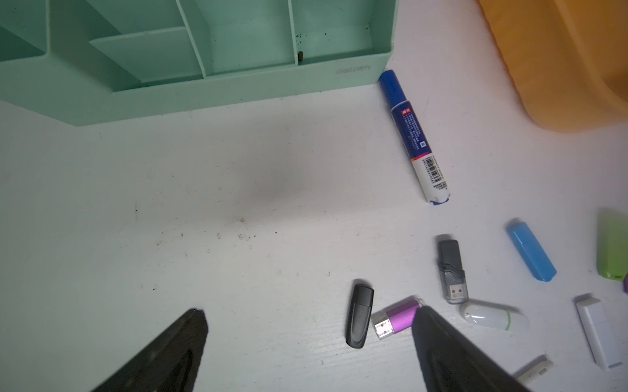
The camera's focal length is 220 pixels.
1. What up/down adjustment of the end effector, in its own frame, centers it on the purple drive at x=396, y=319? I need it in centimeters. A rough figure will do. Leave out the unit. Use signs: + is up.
-10
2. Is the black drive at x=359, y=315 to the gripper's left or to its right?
right
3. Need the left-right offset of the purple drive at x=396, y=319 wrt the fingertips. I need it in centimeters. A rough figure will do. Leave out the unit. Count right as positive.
8
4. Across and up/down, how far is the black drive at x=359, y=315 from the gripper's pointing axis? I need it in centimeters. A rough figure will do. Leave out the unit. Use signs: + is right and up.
4, -10
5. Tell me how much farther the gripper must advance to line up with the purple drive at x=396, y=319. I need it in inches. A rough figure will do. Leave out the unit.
3
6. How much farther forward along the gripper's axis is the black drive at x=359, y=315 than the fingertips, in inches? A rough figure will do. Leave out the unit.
3
